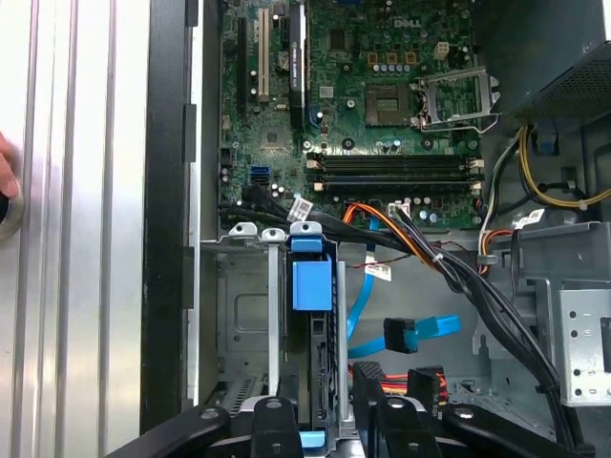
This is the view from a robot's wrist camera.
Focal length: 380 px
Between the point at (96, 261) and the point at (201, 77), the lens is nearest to the point at (201, 77).
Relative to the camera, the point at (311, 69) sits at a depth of 36 centimetres.
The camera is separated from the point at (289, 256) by 21 centimetres.
